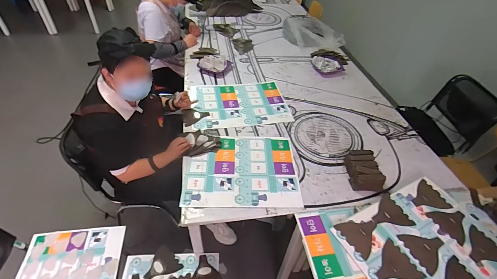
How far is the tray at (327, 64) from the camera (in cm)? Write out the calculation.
Opposite edges: (311, 63), (344, 70)
Real size ≈ 19.8 cm
Size in pixels = √((344 - 311)² + (70 - 63)²) = 34 px
Focal length ≈ 260 px
Depth = focal length · real size / size in pixels = 260 · 19.8 / 34 = 151.4 cm
